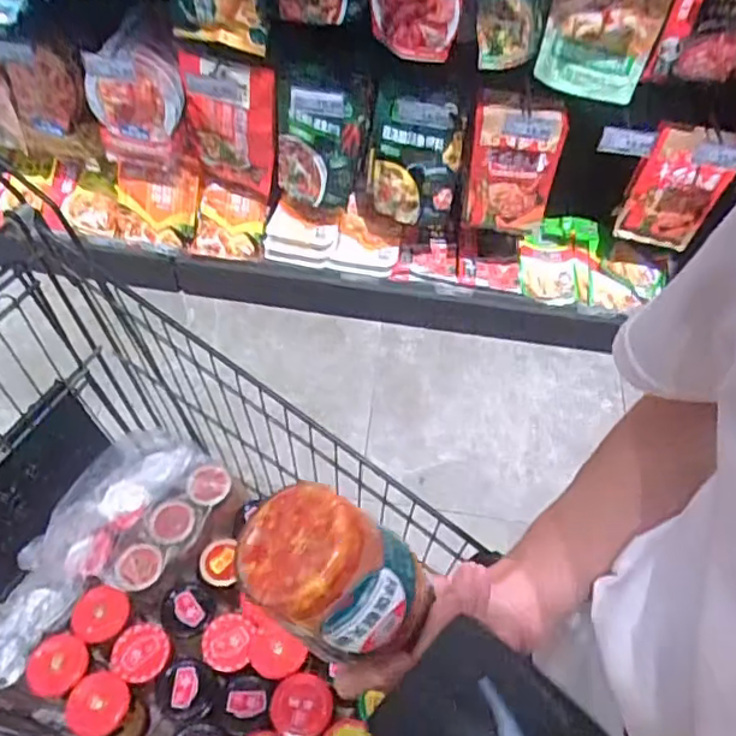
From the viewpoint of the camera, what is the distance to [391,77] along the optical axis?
1.215 metres

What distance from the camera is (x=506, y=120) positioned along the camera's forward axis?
1252mm

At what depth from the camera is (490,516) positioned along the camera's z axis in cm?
146.7

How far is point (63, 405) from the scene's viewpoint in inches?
31.27

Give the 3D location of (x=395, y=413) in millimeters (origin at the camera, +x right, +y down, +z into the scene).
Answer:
(68, 113, 1696)

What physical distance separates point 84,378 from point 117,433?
4.45 inches

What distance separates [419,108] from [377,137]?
0.132 m

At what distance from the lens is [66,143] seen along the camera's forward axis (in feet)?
4.568

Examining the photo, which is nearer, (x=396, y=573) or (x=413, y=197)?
(x=396, y=573)

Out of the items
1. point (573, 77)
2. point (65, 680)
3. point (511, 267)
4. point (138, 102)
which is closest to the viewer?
point (65, 680)

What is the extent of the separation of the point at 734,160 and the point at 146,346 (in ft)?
3.541

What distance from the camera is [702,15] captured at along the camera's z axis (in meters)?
0.964

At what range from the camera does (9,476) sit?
2.479ft

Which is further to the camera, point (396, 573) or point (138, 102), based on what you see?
point (138, 102)

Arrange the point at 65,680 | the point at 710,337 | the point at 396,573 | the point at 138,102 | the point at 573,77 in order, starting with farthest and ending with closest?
the point at 138,102
the point at 573,77
the point at 65,680
the point at 396,573
the point at 710,337

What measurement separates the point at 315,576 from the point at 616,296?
1403 millimetres

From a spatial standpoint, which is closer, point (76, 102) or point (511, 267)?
point (76, 102)

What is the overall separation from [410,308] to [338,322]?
0.179 metres

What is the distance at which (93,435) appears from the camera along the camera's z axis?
855mm

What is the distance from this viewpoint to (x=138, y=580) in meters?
0.808

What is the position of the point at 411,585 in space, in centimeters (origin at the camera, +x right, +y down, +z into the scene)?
(2.1, 10.6, 32.9)

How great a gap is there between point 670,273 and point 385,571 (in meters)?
1.465

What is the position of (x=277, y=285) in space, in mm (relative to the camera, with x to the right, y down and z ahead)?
(-214, -195, 1596)
